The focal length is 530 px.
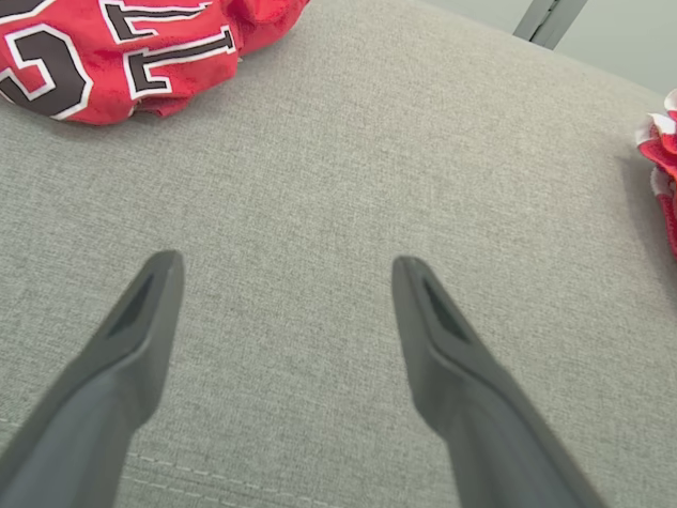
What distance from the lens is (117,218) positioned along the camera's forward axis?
214mm

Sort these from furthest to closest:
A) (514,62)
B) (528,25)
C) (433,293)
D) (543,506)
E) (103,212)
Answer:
(528,25)
(514,62)
(103,212)
(433,293)
(543,506)

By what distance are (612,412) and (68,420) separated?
9.79 inches

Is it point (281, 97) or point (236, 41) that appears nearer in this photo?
point (236, 41)

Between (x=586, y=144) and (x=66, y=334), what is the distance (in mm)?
353

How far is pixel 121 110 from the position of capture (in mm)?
224

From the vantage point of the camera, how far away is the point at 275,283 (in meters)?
0.23

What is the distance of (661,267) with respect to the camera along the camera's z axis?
31.8 cm

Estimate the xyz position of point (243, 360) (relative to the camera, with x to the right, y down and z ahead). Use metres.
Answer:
(-0.038, 0.042, 0.205)

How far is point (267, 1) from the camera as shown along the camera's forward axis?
281mm

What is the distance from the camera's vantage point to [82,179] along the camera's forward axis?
0.717ft

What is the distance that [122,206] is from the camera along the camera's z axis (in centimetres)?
21.8

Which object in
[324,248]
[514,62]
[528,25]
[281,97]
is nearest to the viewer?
[324,248]

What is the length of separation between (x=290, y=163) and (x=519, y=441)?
0.21 m

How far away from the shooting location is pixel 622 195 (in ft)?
1.16

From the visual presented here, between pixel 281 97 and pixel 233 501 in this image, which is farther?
pixel 281 97

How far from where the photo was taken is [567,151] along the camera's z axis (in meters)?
0.37

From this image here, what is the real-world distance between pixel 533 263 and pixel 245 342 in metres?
0.16

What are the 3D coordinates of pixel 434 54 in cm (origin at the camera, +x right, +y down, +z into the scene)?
(7.2, -15.2, 40.3)

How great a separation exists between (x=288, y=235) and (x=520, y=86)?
0.864ft

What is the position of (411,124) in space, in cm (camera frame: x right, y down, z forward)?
(4.3, -7.9, 32.4)

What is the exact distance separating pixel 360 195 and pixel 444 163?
66 mm

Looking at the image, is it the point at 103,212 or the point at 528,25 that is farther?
the point at 528,25
